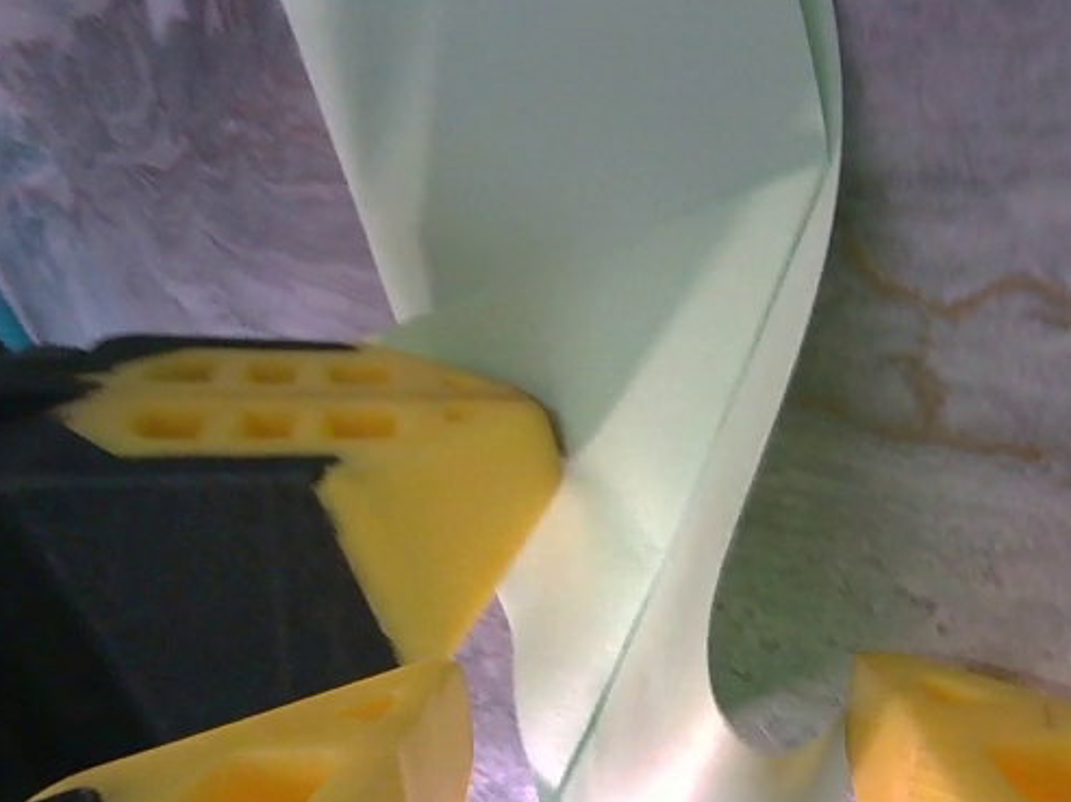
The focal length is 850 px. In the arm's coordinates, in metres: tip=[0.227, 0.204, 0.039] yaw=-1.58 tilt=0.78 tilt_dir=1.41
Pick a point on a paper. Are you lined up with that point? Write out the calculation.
Paper: pixel (572, 59)
Where the gripper would land if it went straight down: (795, 599)
Gap right in the picture: about -0.036 m
Gap up in the picture: about 0.067 m
Picture right, in the arm's axes = (cos(yaw), sin(yaw)) = (cos(-1.58), sin(-1.58)) = (-0.009, -1.000)
Picture up, in the arm's axes = (-sin(yaw), cos(yaw)) = (1.000, -0.009)
Move = gap right * picture right + gap up * picture up = -0.036 * (-0.009, -1.000) + 0.067 * (1.000, -0.009) = (0.067, 0.035) m
Goal = tip + move = (0.227, 0.204) + (0.067, 0.035) = (0.294, 0.239) m
Length of the move = sqrt(0.067^2 + 0.035^2) = 0.076 m
Lined up (within 0.02 m)? 0.076 >= 0.02, so no
